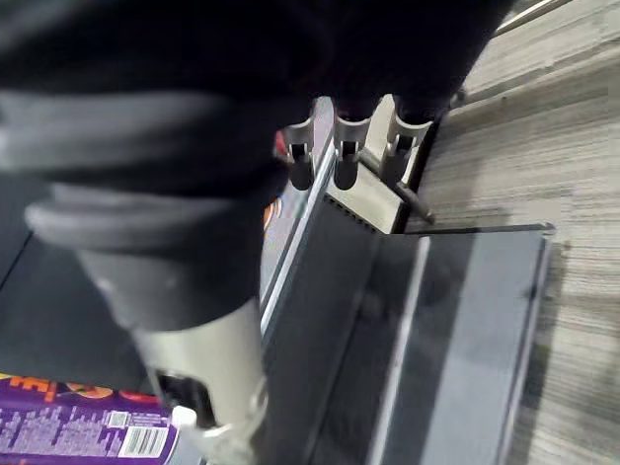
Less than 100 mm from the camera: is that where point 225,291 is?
yes
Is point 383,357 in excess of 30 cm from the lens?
yes
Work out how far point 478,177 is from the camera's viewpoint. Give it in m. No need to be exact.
0.81 m
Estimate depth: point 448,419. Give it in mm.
459 mm
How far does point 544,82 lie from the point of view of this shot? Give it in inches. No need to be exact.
32 in
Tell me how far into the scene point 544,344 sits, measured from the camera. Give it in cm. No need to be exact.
53 cm
